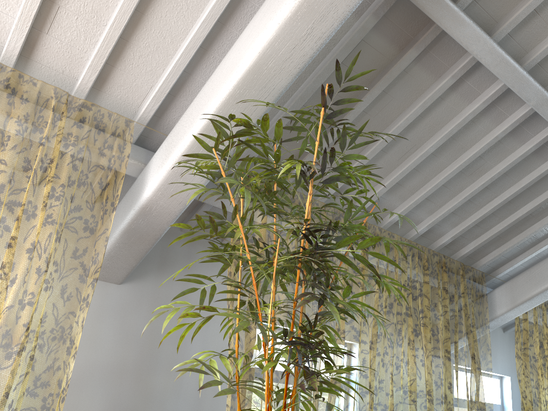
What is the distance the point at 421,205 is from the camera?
15.1 feet

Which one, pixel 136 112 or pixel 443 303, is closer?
pixel 136 112

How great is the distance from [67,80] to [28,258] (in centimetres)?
686

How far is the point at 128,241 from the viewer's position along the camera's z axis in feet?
11.1

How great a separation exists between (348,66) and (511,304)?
3.67 meters

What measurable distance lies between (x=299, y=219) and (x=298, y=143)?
1.46 meters

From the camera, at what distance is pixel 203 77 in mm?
3161

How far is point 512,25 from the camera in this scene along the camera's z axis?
10.5ft

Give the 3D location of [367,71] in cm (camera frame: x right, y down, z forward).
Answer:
(43, -61, 217)

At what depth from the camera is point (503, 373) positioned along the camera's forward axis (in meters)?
6.98

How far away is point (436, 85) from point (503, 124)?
0.86 m

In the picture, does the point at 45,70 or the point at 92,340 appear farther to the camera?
the point at 92,340

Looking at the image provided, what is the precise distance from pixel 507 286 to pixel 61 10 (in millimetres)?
5208

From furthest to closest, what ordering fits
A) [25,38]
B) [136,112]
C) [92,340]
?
[92,340]
[136,112]
[25,38]

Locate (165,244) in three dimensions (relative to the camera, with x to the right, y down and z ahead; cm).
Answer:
(-93, 34, 407)

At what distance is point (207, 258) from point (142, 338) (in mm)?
894

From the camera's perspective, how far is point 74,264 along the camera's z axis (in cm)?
910

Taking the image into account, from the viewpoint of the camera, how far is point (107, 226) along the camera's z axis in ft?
30.2

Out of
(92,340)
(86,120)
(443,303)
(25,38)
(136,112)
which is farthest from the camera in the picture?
(443,303)

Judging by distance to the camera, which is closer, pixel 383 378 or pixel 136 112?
pixel 136 112

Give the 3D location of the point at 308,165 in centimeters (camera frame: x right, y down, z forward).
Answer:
(29, -33, 394)

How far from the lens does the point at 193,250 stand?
13.9 feet

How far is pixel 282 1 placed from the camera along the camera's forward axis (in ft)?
7.75
